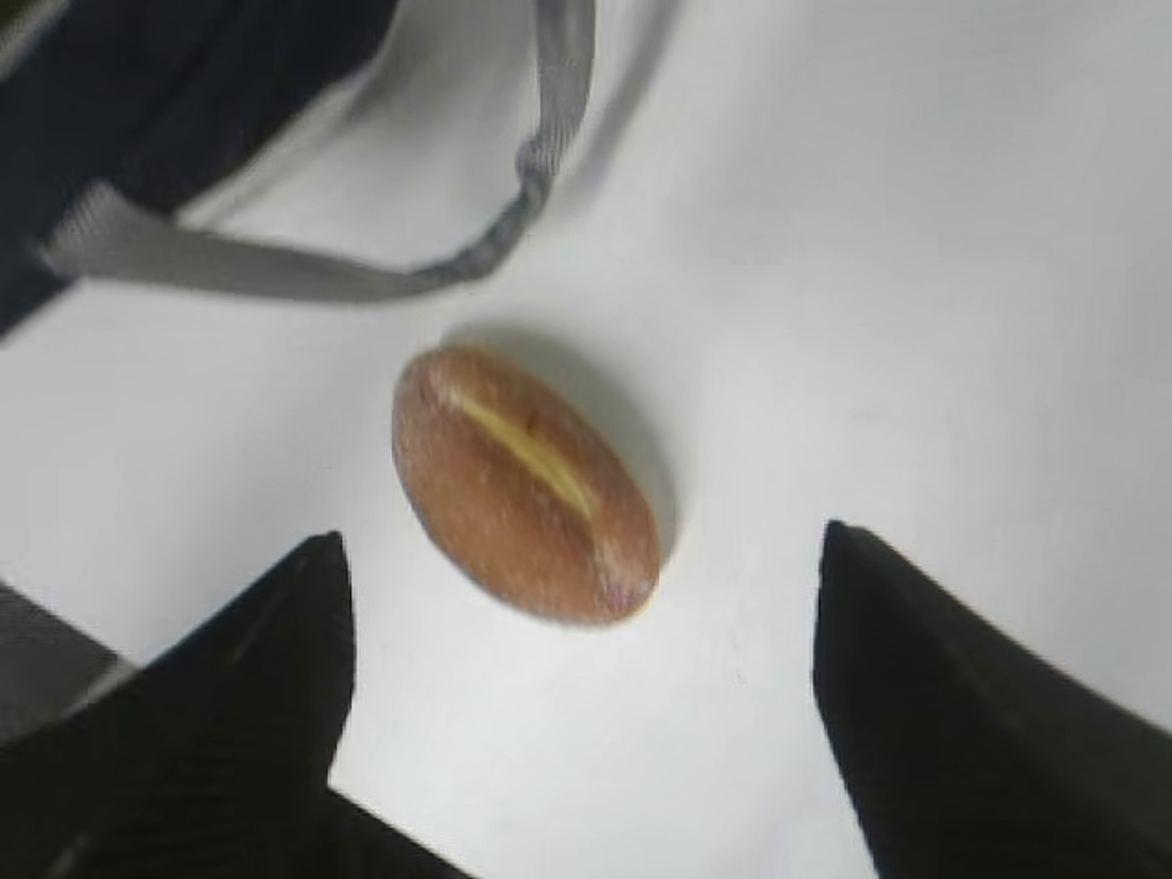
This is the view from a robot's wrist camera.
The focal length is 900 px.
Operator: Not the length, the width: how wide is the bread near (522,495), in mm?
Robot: approximately 61 mm
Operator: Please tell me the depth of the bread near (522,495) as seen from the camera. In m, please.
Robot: approximately 0.273 m
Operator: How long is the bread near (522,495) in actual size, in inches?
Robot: approximately 4.3 in
